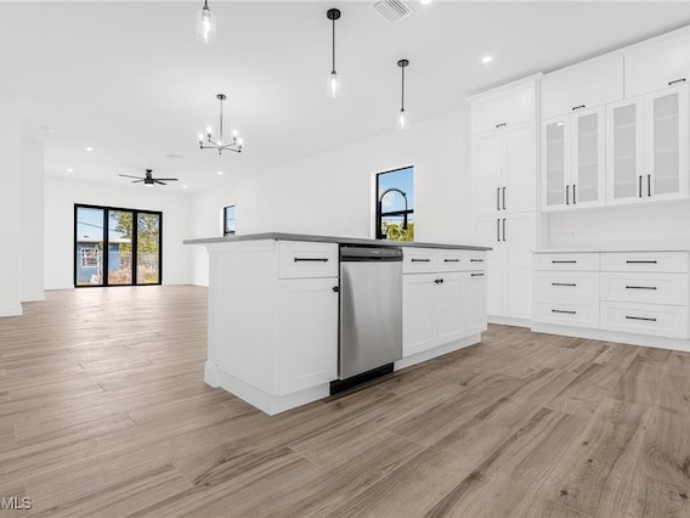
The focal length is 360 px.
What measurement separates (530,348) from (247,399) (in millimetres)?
2454

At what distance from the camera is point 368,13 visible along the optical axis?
3115 mm

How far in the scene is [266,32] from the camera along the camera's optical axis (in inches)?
132

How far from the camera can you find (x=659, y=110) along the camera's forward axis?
342 cm

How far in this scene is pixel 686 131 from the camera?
327 centimetres

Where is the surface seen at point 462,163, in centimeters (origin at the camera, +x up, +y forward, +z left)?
(132, 503, -162)

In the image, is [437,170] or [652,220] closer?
[652,220]

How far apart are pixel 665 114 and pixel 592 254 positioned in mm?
1412

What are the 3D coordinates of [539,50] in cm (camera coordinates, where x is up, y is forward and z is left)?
(210, 368, -196)

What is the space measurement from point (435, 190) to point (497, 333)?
7.83 feet

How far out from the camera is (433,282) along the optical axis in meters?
2.71

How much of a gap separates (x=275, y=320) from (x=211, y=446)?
0.58 m

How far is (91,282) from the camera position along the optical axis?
9581 mm

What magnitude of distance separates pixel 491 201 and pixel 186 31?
3743 mm

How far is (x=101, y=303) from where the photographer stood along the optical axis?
6.09m

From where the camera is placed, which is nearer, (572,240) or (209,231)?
(572,240)

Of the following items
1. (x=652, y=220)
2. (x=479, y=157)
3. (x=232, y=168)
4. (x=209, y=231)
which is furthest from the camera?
(x=209, y=231)

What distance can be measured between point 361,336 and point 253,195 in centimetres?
759

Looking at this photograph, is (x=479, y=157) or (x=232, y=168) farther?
(x=232, y=168)

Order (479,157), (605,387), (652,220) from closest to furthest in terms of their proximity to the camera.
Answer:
(605,387) < (652,220) < (479,157)

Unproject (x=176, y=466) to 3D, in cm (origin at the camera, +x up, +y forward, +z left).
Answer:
(-75, 129, 61)

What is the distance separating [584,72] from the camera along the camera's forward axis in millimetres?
3825

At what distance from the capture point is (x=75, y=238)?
930cm
